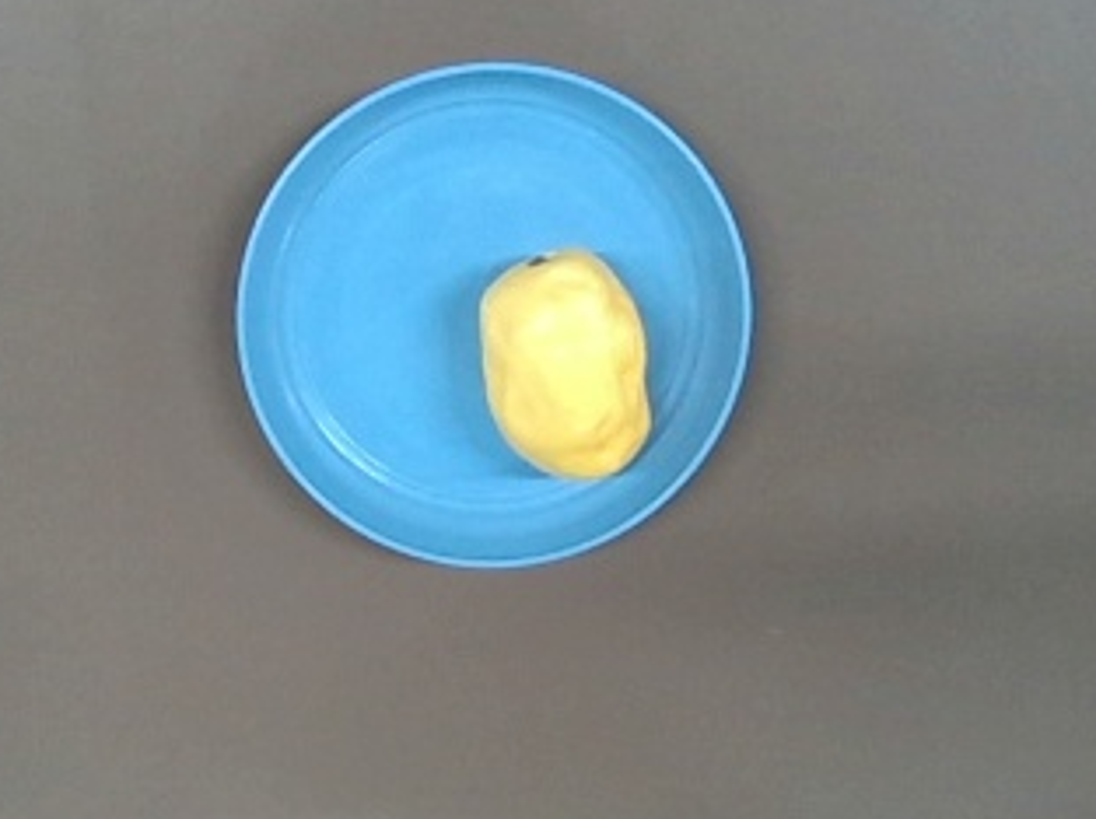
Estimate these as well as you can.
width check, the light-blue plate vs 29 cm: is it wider No.
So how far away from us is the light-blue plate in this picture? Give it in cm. About 53.3 cm.
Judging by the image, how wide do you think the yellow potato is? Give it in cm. About 6.1 cm.
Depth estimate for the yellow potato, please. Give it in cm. About 50.3 cm.
